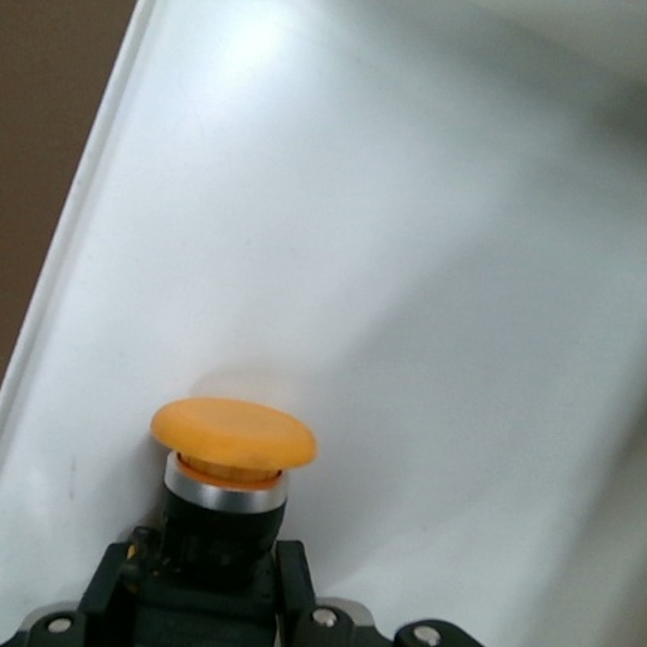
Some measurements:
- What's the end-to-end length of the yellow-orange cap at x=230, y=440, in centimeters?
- 3.7 cm
